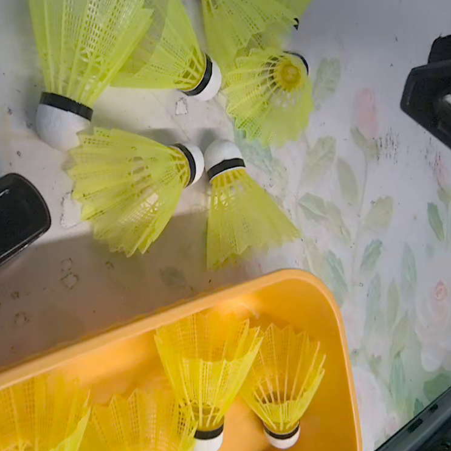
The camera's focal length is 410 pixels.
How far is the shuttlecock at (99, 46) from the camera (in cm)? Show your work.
Real size ≈ 4.9 cm
Endpoints: (37, 51), (136, 44)
Apparent size = √((136 − 37)² + (51 − 44)²) = 99 px
Depth = focal length × real size ÷ apparent size = 410 × 4.9 ÷ 99 = 20.3 cm
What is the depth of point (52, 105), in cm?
20.3
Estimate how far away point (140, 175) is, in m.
0.202
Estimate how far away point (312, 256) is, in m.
0.350
